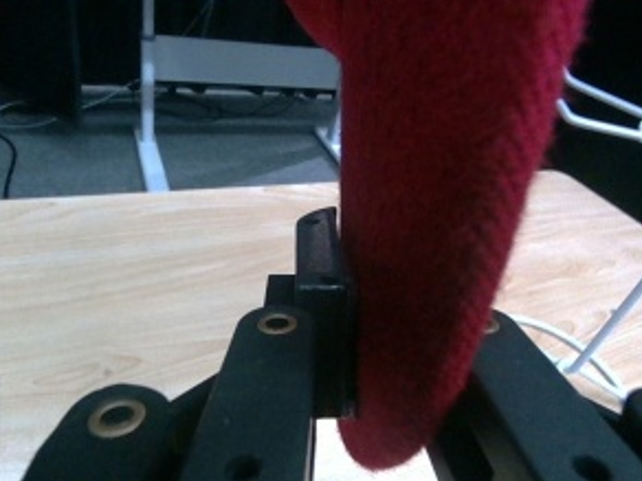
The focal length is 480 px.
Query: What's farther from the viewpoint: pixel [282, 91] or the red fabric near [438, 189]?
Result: pixel [282, 91]
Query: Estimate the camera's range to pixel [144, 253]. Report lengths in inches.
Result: approximately 15.1in
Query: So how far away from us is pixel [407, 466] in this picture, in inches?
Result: approximately 11.5in
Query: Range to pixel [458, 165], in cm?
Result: approximately 5.6cm
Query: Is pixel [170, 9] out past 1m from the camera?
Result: yes
